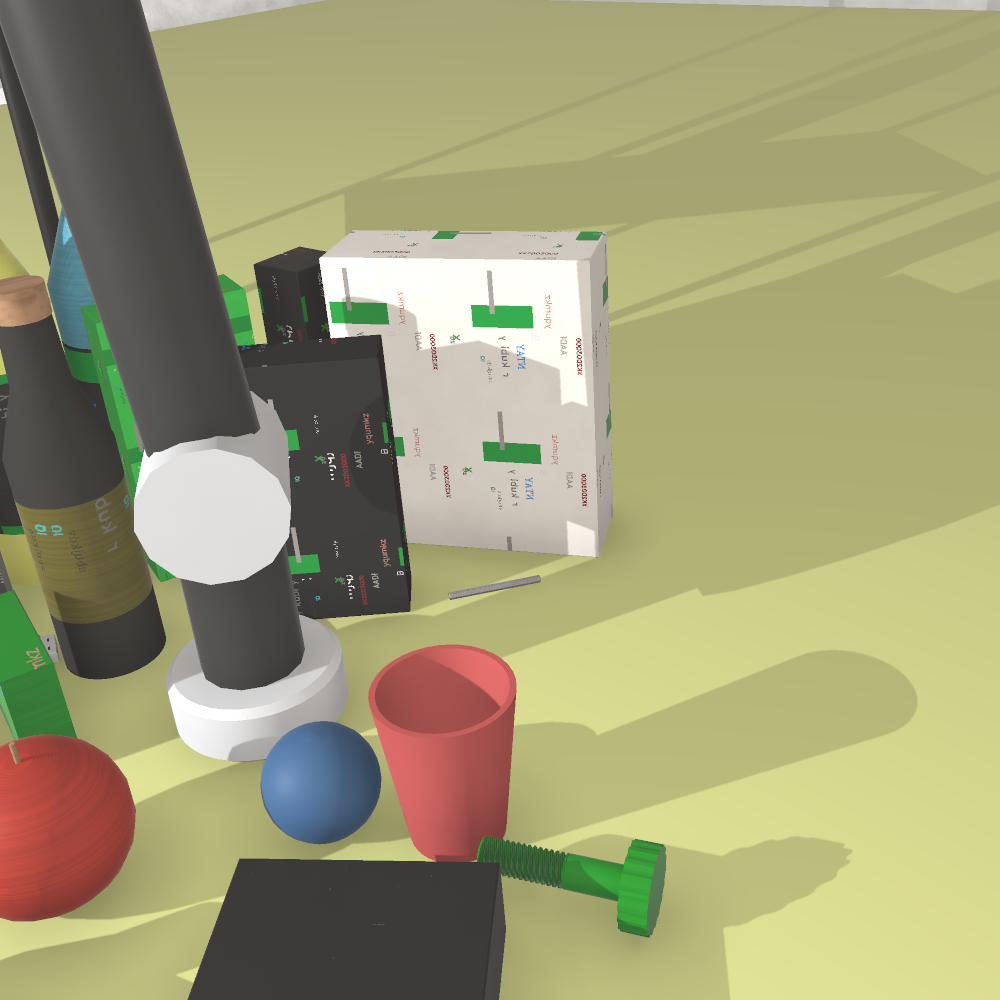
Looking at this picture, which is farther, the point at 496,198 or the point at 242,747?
the point at 496,198

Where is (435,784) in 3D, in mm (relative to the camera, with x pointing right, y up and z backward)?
(-28, -124, -510)

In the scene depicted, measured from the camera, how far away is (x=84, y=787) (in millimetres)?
508

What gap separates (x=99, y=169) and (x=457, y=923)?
33.6 centimetres

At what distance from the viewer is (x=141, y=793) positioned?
1.963ft

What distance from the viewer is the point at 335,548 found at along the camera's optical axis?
700mm

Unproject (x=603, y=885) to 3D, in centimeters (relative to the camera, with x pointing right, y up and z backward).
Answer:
(4.4, -16.4, -49.6)

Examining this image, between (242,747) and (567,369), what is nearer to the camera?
(242,747)

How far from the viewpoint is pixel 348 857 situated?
1.805ft

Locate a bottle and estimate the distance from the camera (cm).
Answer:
(73,498), 63.0 cm

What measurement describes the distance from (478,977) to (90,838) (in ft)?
0.60

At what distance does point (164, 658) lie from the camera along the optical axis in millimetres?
700

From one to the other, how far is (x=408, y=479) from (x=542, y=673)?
0.583 ft

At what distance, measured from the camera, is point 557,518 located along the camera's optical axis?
0.76m

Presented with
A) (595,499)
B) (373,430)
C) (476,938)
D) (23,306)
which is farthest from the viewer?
(595,499)

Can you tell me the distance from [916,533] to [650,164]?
1.04 meters

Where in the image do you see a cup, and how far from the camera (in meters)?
[452,766], 0.503 meters

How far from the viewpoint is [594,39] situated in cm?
276.1

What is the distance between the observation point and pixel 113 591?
0.66 meters
